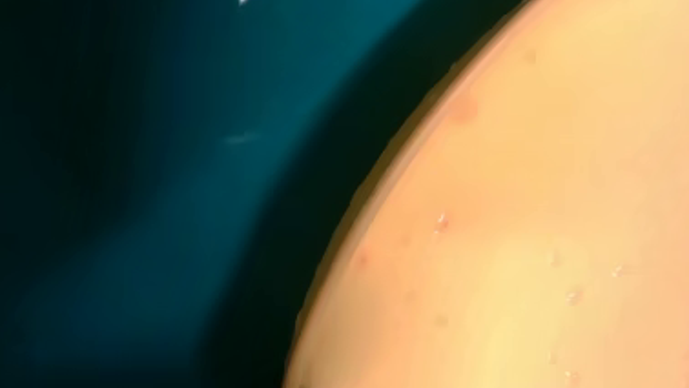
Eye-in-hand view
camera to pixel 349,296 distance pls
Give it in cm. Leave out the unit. 9.3
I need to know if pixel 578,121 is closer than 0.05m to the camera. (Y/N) N
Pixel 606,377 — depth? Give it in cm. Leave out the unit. 12.0
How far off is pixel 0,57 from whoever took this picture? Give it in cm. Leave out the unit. 7.1
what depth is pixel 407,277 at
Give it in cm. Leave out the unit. 9.7
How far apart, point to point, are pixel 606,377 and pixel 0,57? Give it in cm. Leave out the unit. 11.9
